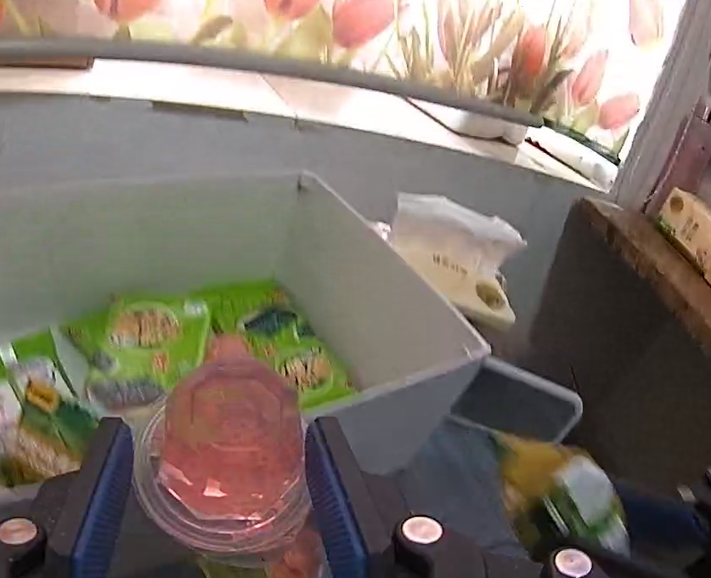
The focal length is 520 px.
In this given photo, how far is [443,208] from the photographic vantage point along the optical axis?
1.306 feet

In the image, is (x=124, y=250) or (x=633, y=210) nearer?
(x=124, y=250)

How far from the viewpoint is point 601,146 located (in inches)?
28.50

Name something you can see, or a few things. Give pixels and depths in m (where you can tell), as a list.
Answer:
- white box (408, 413): 0.279 m
- clear pink jelly cup (221, 456)

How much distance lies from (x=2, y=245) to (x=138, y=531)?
0.200 meters

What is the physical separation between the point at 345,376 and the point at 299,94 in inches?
12.98

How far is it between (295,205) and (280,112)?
125mm

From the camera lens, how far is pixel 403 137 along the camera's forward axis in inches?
21.73

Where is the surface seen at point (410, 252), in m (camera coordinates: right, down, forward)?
(0.046, -0.029, 0.427)

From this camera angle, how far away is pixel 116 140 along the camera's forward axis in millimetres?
419

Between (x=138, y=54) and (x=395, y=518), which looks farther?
(x=138, y=54)

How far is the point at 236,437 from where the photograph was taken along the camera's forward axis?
0.326 feet

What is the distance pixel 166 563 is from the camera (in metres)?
0.238

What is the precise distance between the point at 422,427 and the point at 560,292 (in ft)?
2.090

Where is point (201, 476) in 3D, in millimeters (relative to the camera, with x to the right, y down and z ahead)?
(-29, 37, 96)

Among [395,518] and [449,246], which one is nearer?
[395,518]

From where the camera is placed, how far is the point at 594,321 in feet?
3.255

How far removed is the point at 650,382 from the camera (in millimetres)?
1231
